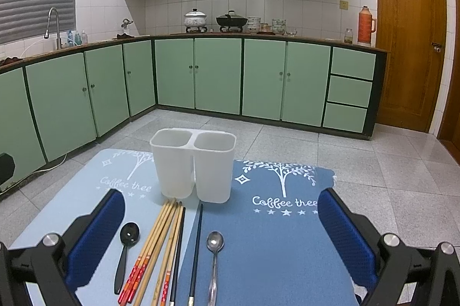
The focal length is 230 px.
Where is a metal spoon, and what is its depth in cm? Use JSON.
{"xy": [215, 242], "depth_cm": 34.2}
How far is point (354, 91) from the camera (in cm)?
166.6
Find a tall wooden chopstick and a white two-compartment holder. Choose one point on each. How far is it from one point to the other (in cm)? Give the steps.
Tall wooden chopstick: at (181, 209), depth ≈ 41.4 cm
White two-compartment holder: at (187, 156), depth ≈ 40.4 cm
Gap in the image plane ≈ 10.5 cm
Depth gap = 41.4 - 40.4 = 1.0 cm
Distance = √(gap in the image plane² + depth gap²) = √(10.5² + 1.0²) = 10.5 cm
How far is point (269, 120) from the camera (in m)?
2.061
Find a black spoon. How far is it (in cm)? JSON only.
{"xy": [128, 235], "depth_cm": 33.7}
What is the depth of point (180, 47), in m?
2.110
